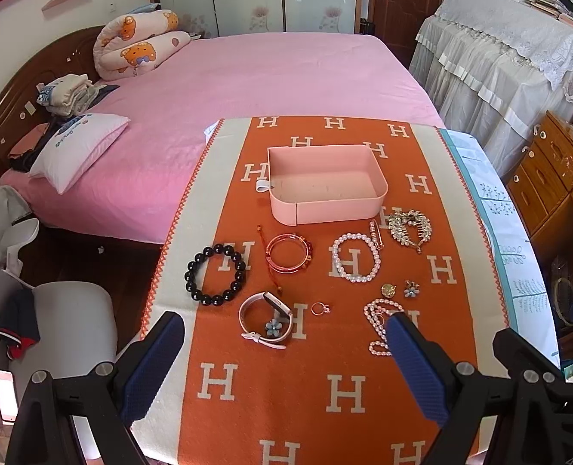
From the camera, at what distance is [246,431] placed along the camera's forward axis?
0.233 metres

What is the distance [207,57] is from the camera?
4.475 ft

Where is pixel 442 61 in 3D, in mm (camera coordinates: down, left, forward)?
(-1260, -1137, 1384)

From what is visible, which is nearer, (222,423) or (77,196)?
(222,423)

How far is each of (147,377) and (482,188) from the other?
607 mm

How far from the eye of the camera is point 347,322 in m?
0.309

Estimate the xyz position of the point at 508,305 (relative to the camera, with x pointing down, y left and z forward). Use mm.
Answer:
(112, -348, 294)

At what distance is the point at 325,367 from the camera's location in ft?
0.912

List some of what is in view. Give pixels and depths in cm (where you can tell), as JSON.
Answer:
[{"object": "rhinestone brooch", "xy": [410, 229], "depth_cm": 38.7}, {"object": "gold pendant", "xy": [388, 289], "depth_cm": 32.9}, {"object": "red bangle", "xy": [289, 253]}, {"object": "pearl bracelet", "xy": [355, 257]}, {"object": "white chair", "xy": [69, 323], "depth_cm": 48.7}, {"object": "pink bed", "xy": [250, 78], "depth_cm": 106.0}]

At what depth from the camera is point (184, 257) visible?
37.6 cm

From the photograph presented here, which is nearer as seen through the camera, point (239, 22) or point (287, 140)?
point (287, 140)

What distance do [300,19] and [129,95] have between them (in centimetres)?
219.3

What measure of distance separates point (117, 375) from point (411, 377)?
108 mm

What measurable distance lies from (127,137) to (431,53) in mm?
2320

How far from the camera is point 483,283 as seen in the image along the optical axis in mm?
321

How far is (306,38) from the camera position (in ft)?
5.004

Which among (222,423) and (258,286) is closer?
(222,423)

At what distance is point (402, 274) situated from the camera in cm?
34.3
